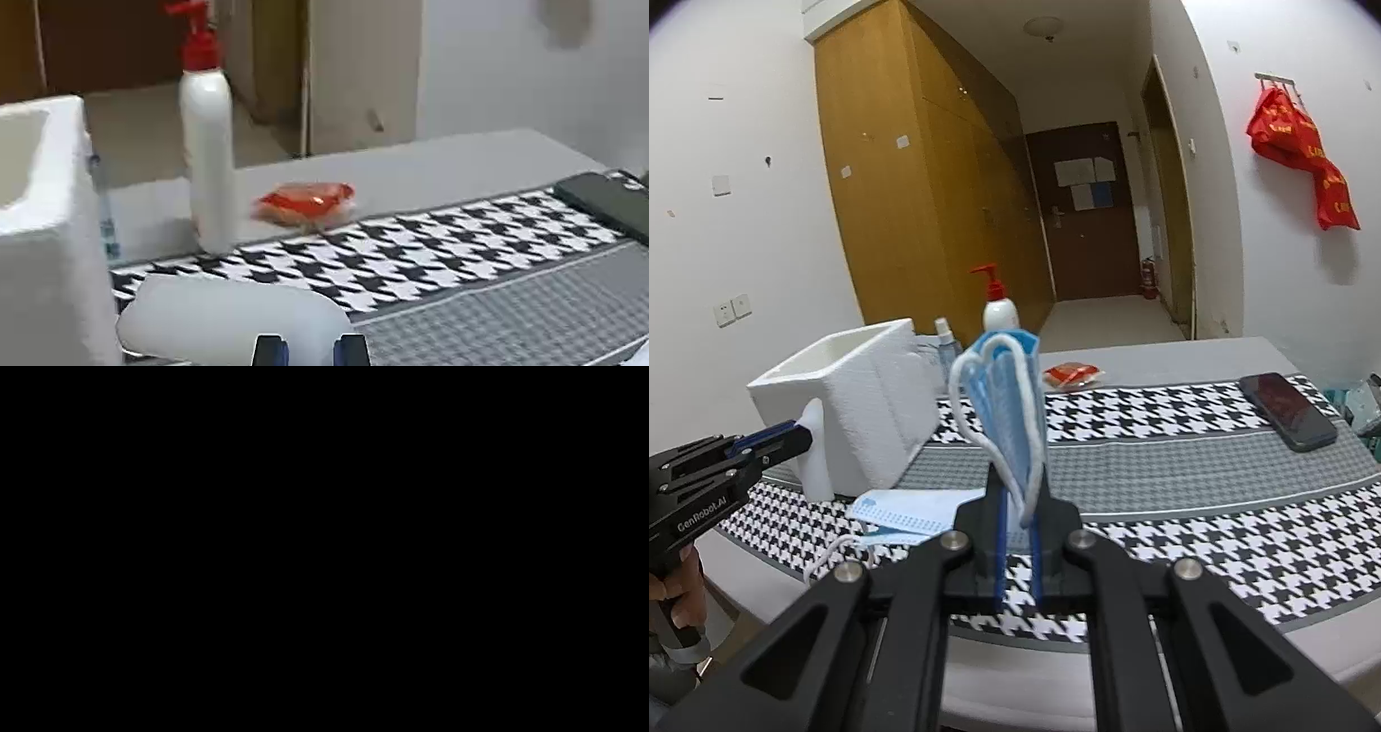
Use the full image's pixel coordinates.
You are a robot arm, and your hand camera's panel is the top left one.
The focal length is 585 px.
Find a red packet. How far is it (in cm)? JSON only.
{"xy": [305, 202], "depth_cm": 51.2}
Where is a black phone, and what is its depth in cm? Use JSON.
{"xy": [632, 213], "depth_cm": 51.0}
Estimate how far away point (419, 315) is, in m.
0.401
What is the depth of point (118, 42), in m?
3.696
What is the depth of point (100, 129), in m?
3.105
